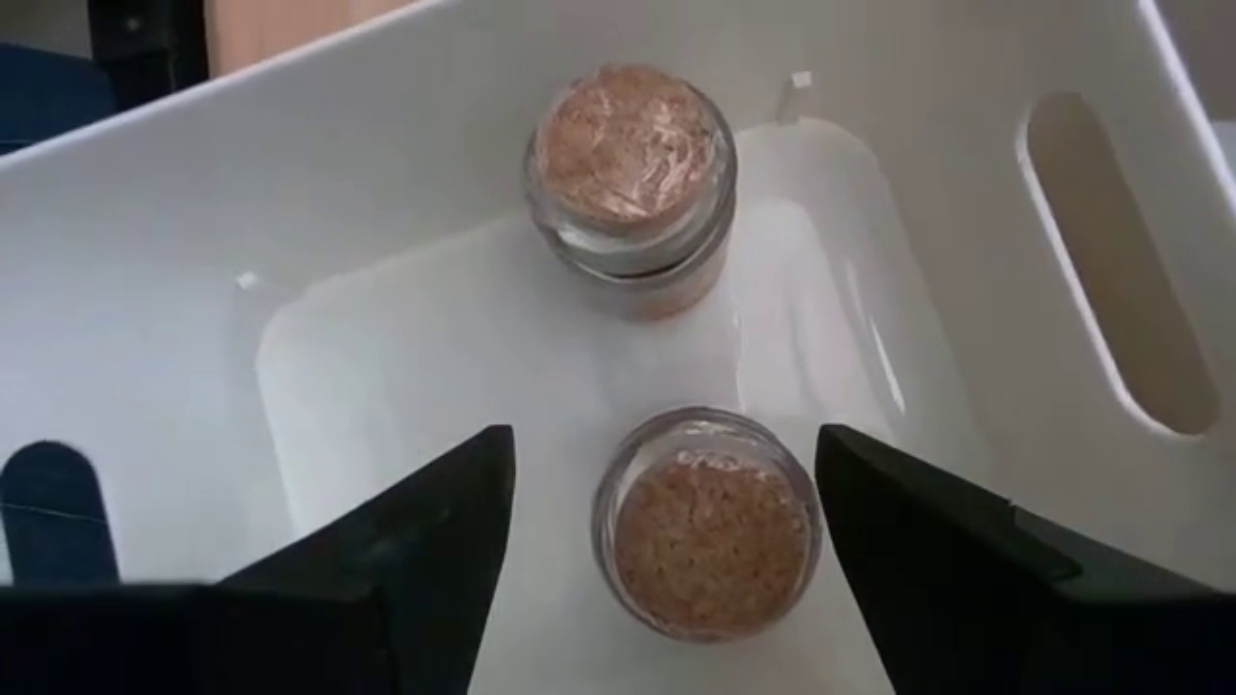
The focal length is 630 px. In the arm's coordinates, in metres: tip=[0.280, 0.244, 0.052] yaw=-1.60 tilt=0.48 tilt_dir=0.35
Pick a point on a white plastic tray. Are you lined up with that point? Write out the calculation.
White plastic tray: at (176, 215)
Going straight down, the gripper lands at: (672, 452)
Error right in the picture ≈ -0.095 m
Error up in the picture ≈ 0.044 m
Picture right, in the arm's axes = (cos(yaw), sin(yaw)) = (cos(-1.60), sin(-1.60)) = (-0.029, -1.000)
Picture up, in the arm's axes = (-sin(yaw), cos(yaw)) = (1.000, -0.029)
Move = error right × picture right + error up × picture up = -0.095 × (-0.029, -1.000) + 0.044 × (1.000, -0.029) = (0.047, 0.094) m
Target = tip + move = (0.280, 0.244) + (0.047, 0.094) = (0.327, 0.338) m
Length of the move = √(0.047² + 0.094²) = 0.105 m
Lined up (within 0.02 m)? 0.105 ≥ 0.02, so no
